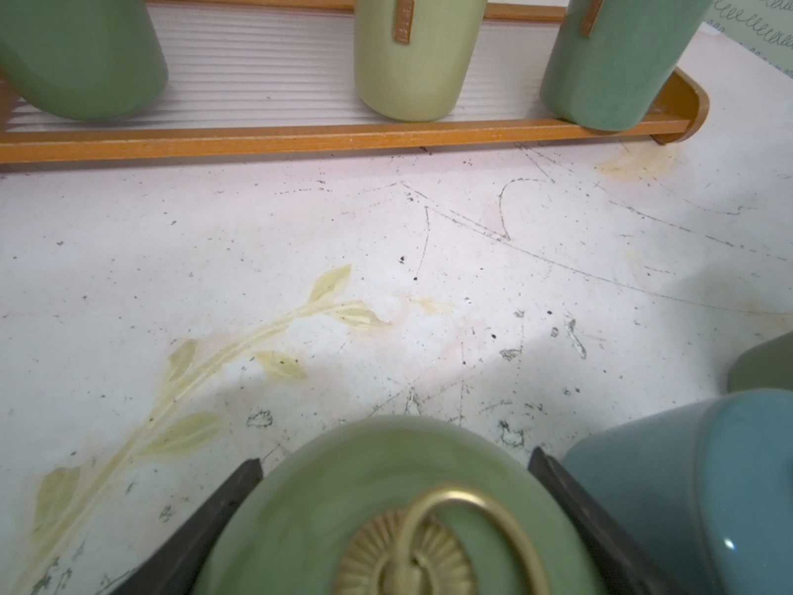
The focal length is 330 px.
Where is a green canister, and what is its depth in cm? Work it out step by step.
Location: (623, 40)
Opposite edges: (560, 29), (671, 72)
Apparent span = sqrt((671 - 560)^2 + (72 - 29)^2) = 119 px
True span ≈ 7.6 cm
Depth = focal length * true span / apparent span = 330 * 7.6 / 119 = 21.1 cm
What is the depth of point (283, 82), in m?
0.24
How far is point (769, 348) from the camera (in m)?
0.17
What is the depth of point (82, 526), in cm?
11.7
